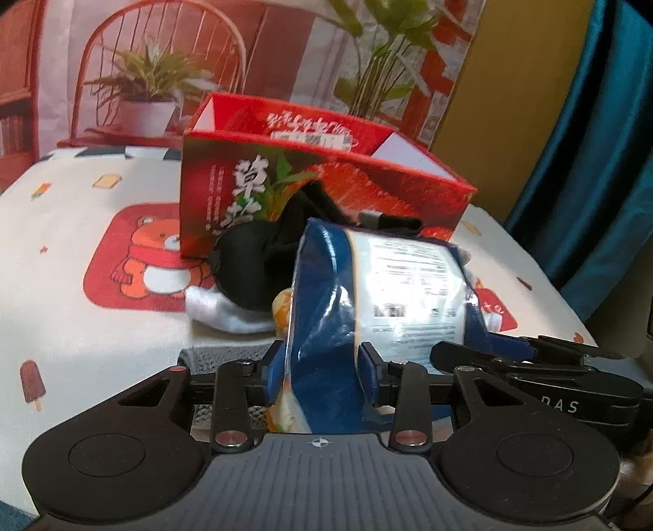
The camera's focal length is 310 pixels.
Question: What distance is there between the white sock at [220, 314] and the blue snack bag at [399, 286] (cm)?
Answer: About 13.1 cm

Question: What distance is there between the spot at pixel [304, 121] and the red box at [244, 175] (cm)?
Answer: About 24.4 cm

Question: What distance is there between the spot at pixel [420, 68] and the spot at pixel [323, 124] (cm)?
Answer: About 39.8 cm

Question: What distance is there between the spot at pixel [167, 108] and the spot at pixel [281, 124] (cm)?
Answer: About 34.9 cm

